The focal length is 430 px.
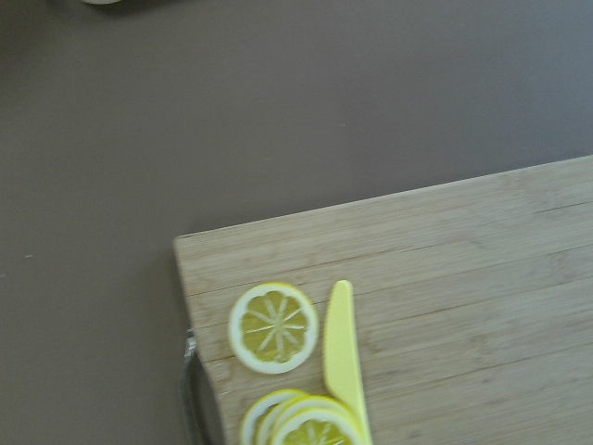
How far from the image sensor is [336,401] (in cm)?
27.4

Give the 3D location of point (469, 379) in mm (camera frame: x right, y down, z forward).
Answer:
(117, 105, 293)

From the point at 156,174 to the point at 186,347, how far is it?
4.85 inches

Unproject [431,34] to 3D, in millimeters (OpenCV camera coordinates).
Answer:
(104, -148, 335)

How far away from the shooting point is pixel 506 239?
1.001ft

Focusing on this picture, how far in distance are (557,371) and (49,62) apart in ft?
1.385

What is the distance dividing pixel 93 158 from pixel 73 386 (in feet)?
0.515

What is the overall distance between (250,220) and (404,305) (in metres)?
0.123

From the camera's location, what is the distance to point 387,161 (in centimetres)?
32.2

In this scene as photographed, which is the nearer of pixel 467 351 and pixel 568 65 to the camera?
pixel 467 351

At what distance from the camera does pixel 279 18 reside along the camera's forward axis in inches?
12.92

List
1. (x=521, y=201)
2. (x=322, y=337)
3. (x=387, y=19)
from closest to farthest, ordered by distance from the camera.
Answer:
1. (x=322, y=337)
2. (x=521, y=201)
3. (x=387, y=19)

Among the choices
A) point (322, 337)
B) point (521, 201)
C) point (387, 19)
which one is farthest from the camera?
point (387, 19)

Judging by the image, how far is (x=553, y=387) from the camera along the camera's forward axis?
296 millimetres

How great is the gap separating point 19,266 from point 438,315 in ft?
0.952

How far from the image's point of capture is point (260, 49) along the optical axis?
325 millimetres

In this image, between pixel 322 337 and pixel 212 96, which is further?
pixel 212 96

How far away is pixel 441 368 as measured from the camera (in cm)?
29.2

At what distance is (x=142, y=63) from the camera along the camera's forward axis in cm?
31.7

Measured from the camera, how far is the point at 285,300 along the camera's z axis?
28.5 centimetres

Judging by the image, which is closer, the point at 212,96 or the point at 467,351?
the point at 467,351

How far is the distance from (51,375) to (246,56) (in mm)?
264

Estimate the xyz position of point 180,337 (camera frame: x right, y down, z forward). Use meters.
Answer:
(-0.081, 0.078, 0.298)
